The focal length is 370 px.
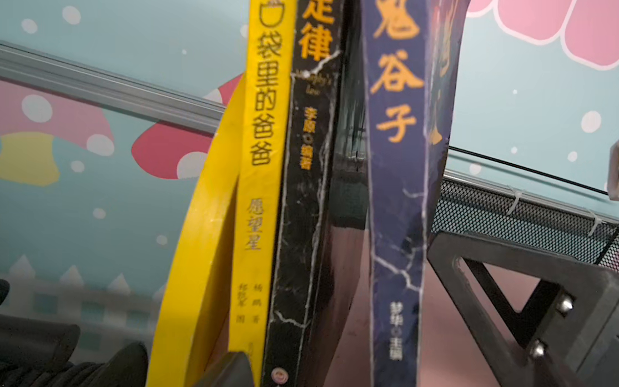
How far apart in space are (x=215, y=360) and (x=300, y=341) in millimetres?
45

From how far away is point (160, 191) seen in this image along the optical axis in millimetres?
560

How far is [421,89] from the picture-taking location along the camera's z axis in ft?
0.230

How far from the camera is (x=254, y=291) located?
138 mm

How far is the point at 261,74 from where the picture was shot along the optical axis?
0.368 feet

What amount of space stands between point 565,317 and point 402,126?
0.118 metres

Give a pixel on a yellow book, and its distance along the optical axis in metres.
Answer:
(261, 99), 0.115 metres

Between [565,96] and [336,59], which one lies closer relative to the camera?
[336,59]

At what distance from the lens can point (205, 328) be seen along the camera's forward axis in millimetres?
151

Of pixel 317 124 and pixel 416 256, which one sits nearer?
pixel 416 256

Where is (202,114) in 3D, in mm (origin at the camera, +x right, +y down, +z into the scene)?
(-126, -93, 492)

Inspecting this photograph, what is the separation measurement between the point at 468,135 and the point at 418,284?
474 millimetres

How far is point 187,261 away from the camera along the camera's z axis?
14.1 cm

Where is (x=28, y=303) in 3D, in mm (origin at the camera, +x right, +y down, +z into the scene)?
(-387, 142, 639)

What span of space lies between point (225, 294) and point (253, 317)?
23 millimetres

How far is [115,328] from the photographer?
650 mm

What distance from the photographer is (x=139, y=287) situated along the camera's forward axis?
24.40 inches

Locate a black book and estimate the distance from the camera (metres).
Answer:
[316,129], 0.113 metres

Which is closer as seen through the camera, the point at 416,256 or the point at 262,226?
the point at 416,256
